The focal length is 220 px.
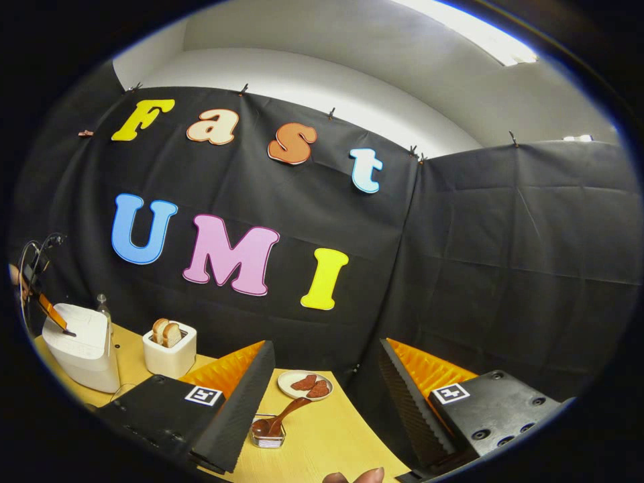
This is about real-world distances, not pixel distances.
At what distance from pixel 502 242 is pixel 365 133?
3.108 ft

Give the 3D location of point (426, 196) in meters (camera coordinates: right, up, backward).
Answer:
(0.575, 0.287, -1.077)

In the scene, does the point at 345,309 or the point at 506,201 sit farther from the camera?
the point at 345,309

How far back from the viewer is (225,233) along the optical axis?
807 mm

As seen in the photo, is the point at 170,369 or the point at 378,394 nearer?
the point at 170,369

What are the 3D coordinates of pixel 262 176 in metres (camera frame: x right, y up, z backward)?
(-0.254, 0.317, -0.863)

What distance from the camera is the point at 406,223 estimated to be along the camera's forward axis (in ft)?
3.729

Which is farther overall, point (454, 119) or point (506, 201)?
point (454, 119)

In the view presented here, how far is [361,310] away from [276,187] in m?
0.765

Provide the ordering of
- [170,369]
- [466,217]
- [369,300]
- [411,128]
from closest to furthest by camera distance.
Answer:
1. [170,369]
2. [466,217]
3. [369,300]
4. [411,128]

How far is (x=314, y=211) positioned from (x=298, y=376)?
0.776 m

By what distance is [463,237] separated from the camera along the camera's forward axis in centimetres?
80.2

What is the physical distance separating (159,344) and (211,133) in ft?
3.176

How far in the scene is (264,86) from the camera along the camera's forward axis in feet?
2.967

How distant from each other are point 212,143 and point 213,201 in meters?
0.317

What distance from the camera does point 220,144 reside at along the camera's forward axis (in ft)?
2.638

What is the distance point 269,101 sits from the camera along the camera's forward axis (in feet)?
2.871

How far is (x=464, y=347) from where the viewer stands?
58.8 centimetres

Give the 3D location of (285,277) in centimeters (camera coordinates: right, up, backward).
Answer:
(-15.2, -16.9, -88.0)

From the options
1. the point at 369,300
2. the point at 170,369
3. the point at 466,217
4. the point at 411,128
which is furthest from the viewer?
the point at 411,128

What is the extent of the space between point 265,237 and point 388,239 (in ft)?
1.984

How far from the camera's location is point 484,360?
1.602 feet

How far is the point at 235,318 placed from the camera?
794mm
